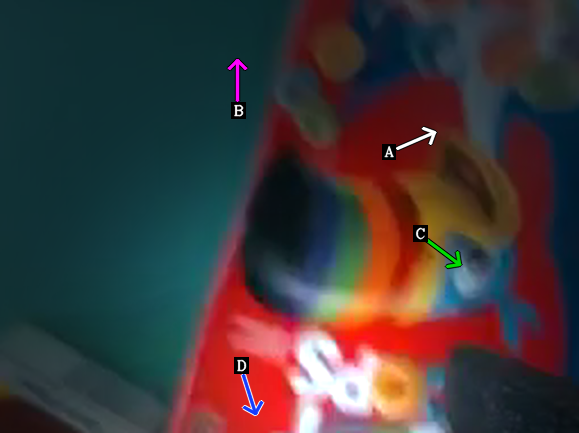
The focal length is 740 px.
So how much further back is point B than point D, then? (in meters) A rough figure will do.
about 0.04 meters
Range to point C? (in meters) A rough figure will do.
about 0.13 meters
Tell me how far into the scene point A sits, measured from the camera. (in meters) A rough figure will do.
about 0.13 meters
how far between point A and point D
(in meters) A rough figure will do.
about 0.06 meters
